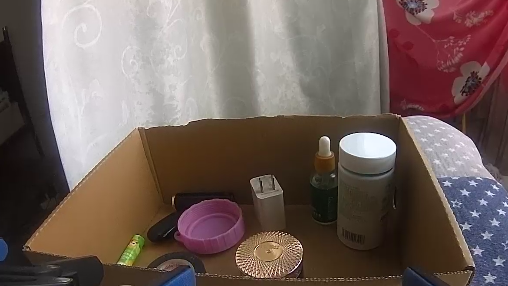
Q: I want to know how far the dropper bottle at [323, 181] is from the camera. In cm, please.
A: Around 33.4 cm.
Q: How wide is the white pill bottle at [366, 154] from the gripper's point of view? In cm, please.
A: Close to 5.1 cm.
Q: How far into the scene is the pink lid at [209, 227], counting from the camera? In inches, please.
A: 13.8 in from the camera.
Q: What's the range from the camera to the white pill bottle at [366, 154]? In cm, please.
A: 27.0 cm from the camera.
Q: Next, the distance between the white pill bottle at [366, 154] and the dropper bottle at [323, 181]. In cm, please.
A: Approximately 7.5 cm.
